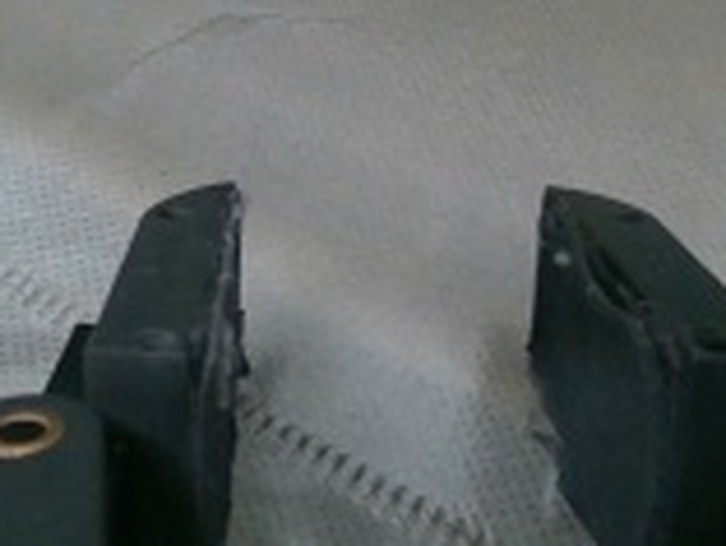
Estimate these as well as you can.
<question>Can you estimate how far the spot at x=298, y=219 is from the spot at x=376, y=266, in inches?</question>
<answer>Approx. 0.5 inches</answer>
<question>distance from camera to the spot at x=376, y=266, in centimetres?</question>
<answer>Approx. 11.4 centimetres</answer>
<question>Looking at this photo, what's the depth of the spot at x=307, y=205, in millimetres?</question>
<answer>Approx. 122 millimetres</answer>
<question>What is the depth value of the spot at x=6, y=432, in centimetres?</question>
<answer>Approx. 6.9 centimetres</answer>
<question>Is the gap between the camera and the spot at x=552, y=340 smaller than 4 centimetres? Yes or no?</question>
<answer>No</answer>
